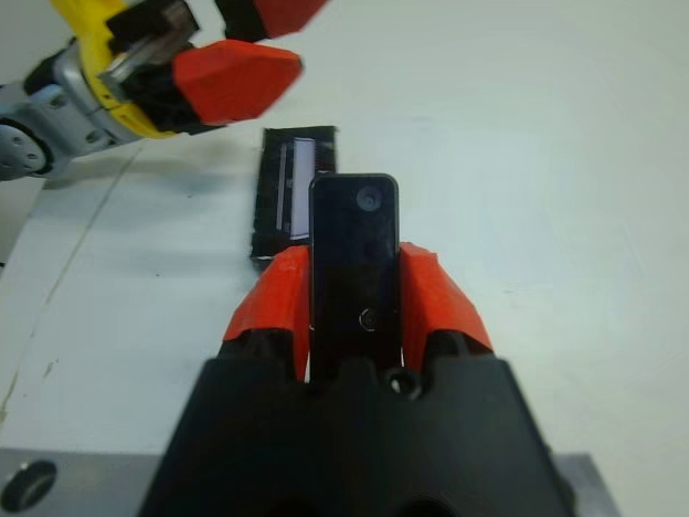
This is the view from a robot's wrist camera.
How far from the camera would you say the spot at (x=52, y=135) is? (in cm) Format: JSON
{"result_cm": 21.1}

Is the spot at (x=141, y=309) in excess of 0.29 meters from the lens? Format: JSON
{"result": false}

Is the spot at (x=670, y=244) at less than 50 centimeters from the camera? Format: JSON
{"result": true}

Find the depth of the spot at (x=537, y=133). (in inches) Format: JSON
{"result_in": 11.9}

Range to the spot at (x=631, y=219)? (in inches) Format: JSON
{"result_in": 9.6}

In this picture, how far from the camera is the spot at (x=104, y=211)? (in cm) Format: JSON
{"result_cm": 25.0}

